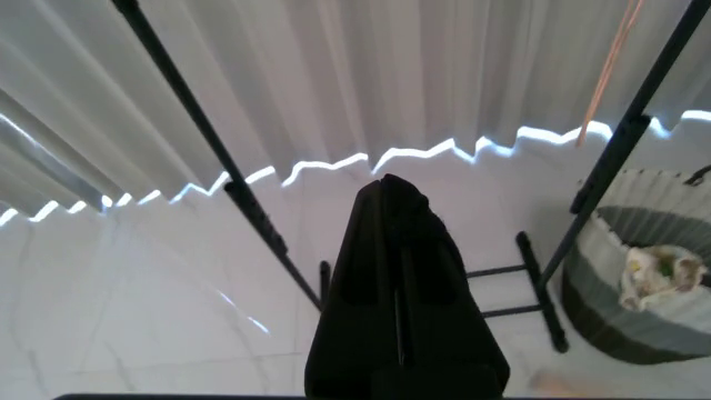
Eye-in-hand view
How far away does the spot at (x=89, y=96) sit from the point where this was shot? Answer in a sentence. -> The camera is 1.20 meters from the spot at (x=89, y=96).
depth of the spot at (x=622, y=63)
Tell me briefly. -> 1.21 meters.
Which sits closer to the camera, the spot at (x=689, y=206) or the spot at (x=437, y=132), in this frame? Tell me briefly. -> Looks like the spot at (x=689, y=206).
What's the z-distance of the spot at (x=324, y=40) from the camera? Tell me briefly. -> Approximately 1.09 meters.
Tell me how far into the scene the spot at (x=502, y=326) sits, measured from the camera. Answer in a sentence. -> I'd estimate 1.14 meters.
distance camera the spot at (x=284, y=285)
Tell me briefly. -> Maybe 1.33 meters.
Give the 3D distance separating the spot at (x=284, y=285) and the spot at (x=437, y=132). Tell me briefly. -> Close to 0.83 meters.
